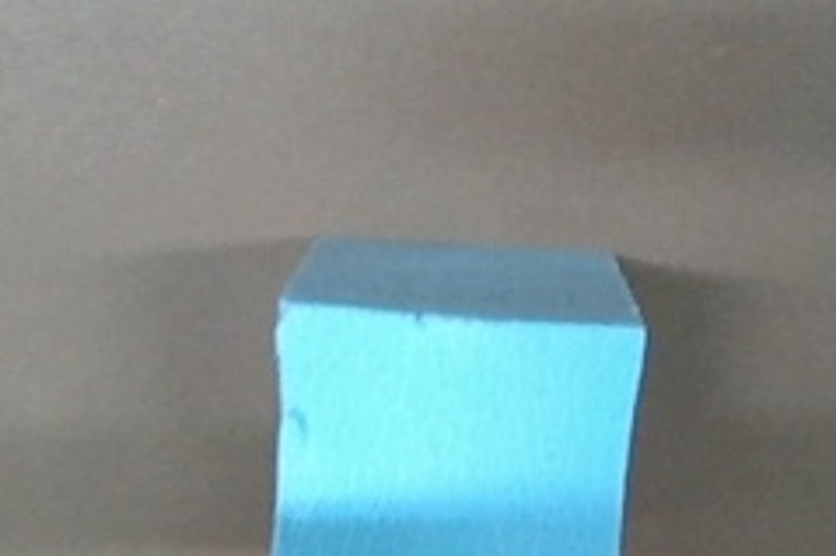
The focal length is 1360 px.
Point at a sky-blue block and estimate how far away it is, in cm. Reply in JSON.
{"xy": [456, 379], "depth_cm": 21.0}
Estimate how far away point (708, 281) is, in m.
0.266
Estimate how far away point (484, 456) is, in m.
0.213
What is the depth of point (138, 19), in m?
0.255
